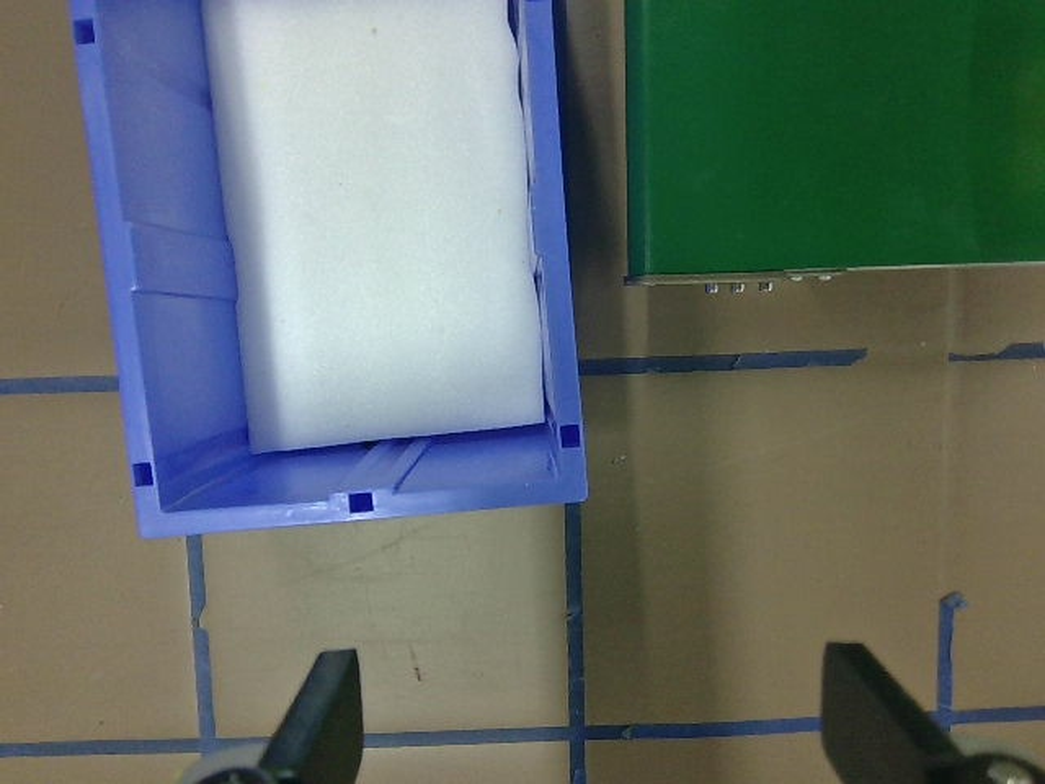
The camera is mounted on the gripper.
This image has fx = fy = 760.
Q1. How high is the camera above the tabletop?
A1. 46.7 centimeters.

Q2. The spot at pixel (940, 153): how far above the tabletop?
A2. 7.0 centimeters.

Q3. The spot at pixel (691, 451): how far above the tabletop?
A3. 0.0 centimeters.

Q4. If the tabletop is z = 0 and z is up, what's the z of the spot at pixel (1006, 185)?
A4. 7.0 centimeters.

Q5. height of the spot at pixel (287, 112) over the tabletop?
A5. 3.5 centimeters.

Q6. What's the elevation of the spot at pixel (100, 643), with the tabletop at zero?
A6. 0.0 centimeters.

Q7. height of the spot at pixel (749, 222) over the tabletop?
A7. 7.0 centimeters.

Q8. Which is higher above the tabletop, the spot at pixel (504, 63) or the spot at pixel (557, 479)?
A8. The spot at pixel (557, 479).

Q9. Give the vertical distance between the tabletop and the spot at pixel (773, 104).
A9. 6.9 centimeters.

